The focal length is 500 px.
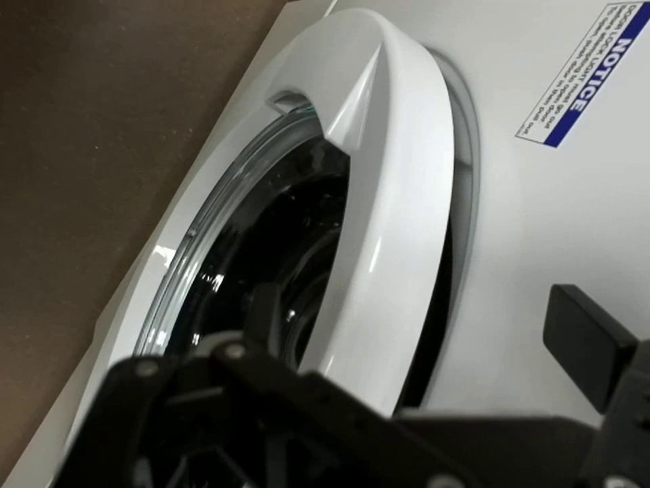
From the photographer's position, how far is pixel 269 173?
0.46 meters

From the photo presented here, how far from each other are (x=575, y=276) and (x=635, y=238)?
24mm

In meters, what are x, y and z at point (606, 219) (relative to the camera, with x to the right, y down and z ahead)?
(0.109, -0.010, 0.194)

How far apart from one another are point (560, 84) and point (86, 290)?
905 mm

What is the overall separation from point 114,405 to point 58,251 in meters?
0.91

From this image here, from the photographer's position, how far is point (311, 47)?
1.090ft

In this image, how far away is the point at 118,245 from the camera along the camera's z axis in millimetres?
913

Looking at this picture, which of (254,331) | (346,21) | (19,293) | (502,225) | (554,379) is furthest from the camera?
(19,293)

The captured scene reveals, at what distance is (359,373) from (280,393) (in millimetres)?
123

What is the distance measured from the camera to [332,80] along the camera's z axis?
0.943 ft

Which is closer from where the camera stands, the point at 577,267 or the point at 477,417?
the point at 477,417

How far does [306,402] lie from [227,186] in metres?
0.39

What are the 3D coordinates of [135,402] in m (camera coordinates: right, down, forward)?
(-0.037, 0.031, 0.096)

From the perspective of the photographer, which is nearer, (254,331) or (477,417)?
(477,417)

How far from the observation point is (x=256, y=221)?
0.47 m

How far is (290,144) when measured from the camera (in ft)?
1.41

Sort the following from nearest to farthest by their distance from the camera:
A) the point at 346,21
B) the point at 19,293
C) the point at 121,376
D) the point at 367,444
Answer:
the point at 367,444 → the point at 121,376 → the point at 346,21 → the point at 19,293

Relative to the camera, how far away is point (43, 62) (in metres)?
0.78

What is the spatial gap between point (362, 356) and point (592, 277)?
0.09 m

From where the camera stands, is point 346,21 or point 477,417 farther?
point 346,21

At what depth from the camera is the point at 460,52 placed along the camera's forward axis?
31.5 centimetres

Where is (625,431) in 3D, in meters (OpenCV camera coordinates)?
(0.051, 0.032, 0.085)

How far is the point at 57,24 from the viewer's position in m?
0.76
